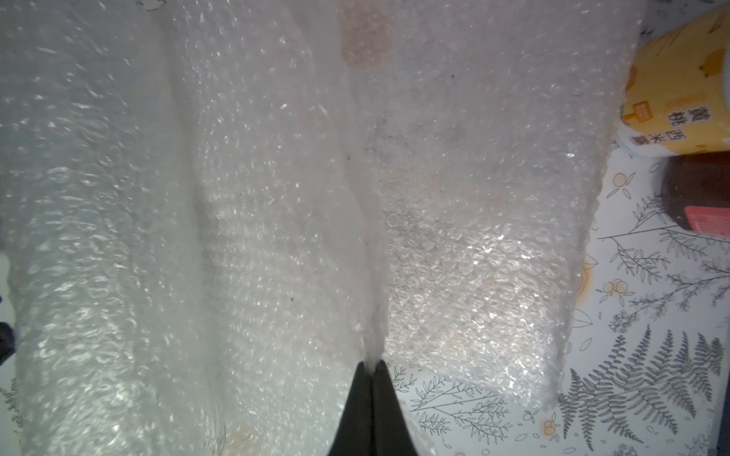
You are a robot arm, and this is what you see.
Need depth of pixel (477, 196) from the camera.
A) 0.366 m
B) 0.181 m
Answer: B) 0.181 m
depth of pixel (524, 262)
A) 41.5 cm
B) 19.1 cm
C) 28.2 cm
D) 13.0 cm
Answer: B) 19.1 cm
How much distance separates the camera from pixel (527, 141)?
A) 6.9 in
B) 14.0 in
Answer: A) 6.9 in
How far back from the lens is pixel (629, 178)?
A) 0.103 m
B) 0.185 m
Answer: B) 0.185 m
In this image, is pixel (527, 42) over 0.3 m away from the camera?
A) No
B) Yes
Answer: A) No
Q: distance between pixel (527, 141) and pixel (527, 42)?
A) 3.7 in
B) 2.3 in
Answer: B) 2.3 in
